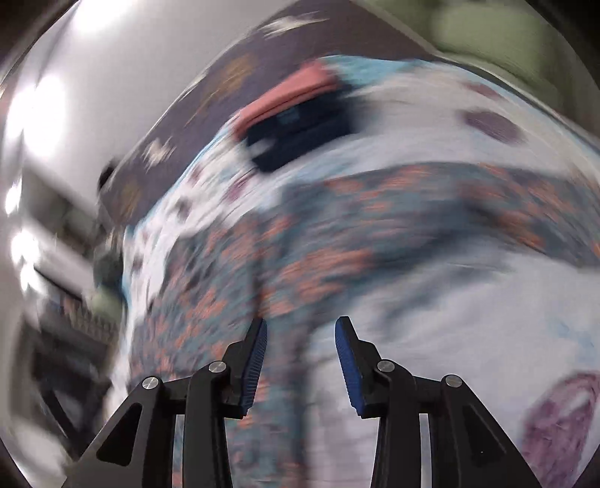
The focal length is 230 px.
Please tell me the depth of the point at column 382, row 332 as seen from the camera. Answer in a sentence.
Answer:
Relative to the camera, the point at column 382, row 332 sits at a depth of 129 mm.
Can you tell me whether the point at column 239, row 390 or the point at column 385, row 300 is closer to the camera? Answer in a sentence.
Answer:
Checking the point at column 239, row 390 against the point at column 385, row 300, the one with less depth is the point at column 239, row 390.
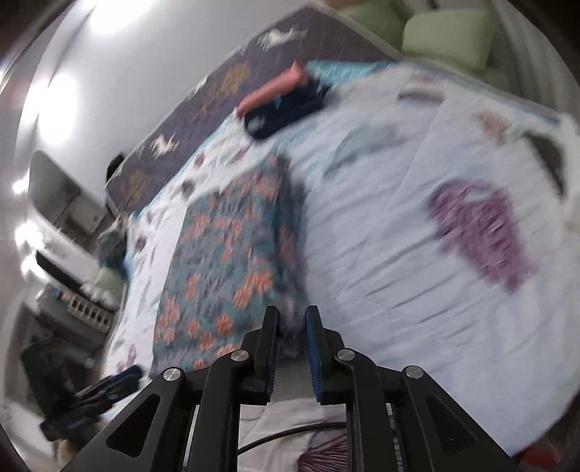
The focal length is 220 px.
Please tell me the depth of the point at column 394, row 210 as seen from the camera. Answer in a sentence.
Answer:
Relative to the camera, the point at column 394, row 210 sits at a depth of 170 mm.
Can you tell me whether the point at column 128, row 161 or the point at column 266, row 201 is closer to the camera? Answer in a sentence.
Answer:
Checking the point at column 128, row 161 against the point at column 266, row 201, the one with less depth is the point at column 266, row 201.
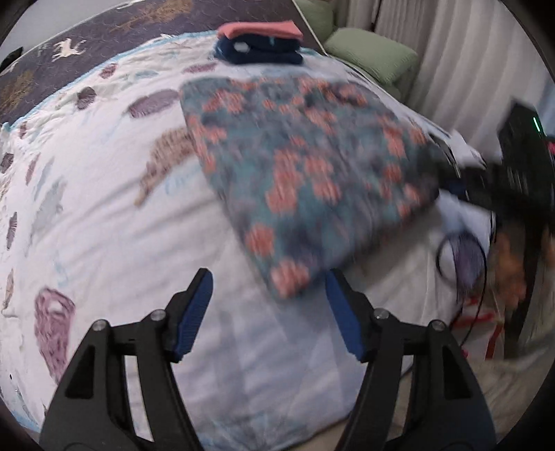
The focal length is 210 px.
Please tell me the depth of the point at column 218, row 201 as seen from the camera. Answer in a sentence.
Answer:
Relative to the camera, the point at column 218, row 201 sits at a depth of 176 mm.
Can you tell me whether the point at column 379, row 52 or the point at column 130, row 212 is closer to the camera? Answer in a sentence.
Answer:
Checking the point at column 379, row 52 against the point at column 130, row 212, the one with less depth is the point at column 130, row 212.
